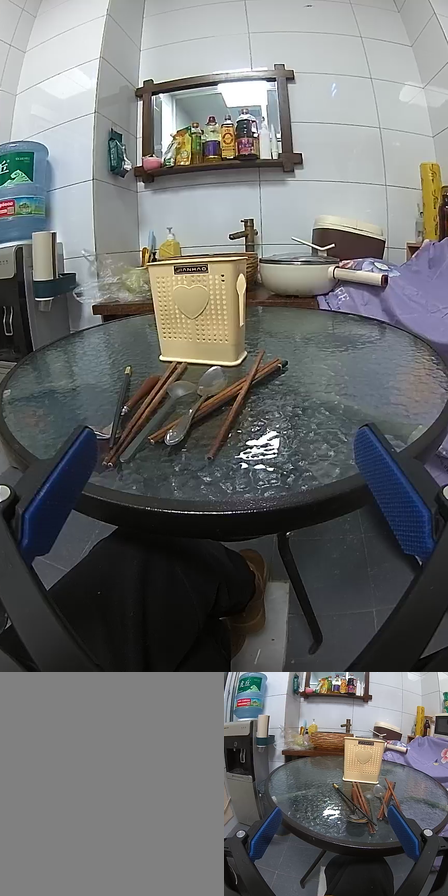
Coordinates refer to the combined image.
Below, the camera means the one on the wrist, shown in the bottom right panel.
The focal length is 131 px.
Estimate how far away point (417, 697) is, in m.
1.229
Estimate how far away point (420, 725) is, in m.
1.157
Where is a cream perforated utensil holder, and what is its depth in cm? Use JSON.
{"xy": [363, 760], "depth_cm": 44.4}
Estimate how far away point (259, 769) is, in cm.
93.0
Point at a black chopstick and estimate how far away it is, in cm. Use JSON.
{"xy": [352, 803], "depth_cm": 32.4}
